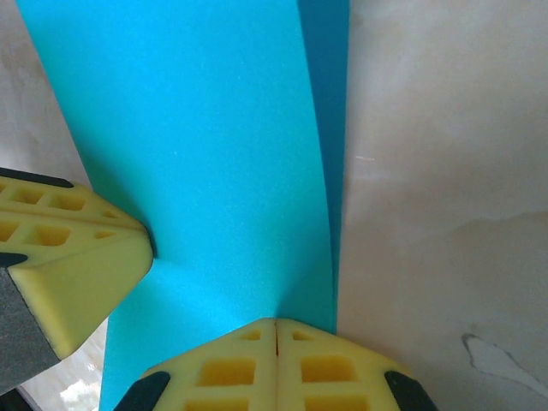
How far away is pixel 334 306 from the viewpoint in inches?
3.12

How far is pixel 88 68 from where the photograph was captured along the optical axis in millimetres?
112

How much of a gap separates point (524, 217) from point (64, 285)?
4.18 inches

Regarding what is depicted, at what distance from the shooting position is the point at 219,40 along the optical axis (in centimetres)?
7.7

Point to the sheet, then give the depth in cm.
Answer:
(206, 154), 9.0 cm

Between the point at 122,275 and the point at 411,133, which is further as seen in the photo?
the point at 122,275

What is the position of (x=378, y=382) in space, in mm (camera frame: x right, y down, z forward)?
(19, 31, 61)

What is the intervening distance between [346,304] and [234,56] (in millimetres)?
62

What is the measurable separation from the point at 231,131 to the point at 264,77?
0.016 m

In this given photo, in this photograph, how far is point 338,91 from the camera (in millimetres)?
65

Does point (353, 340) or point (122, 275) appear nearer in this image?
point (353, 340)

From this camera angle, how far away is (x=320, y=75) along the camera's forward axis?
6.6 cm

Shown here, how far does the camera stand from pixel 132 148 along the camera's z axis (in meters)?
0.109

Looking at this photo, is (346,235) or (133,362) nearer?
(346,235)

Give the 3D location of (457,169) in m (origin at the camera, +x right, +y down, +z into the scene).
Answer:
(0.031, -0.007, 0.057)

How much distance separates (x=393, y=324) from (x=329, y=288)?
0.016 meters

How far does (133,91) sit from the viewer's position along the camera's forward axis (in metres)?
0.101

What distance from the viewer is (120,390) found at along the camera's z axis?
165 mm
